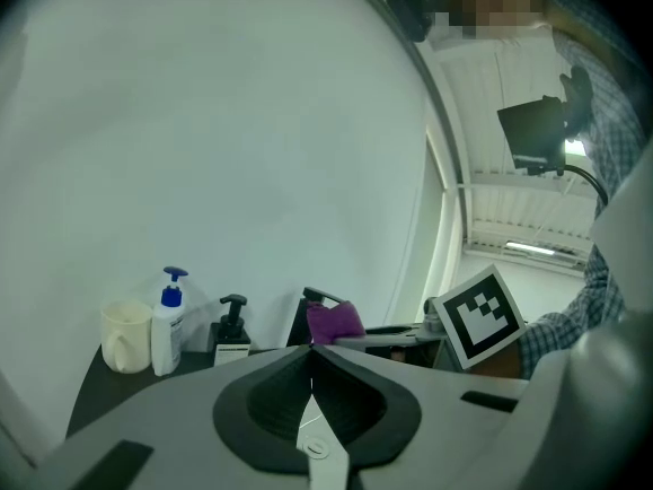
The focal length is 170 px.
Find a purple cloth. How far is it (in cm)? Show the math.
Pixel: (334, 323)
Endpoints: (308, 322), (361, 322)
Apparent span = 361 − 308 = 53 px
True span ≈ 6.7 cm
Depth = focal length × true span ÷ apparent span = 170 × 6.7 ÷ 53 = 21.5 cm
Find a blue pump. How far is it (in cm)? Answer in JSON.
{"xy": [170, 295], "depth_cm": 22.7}
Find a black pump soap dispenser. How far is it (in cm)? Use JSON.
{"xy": [228, 337], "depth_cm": 30.9}
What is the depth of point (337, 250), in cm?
51.8
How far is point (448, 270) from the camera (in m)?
2.59
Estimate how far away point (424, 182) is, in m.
1.37
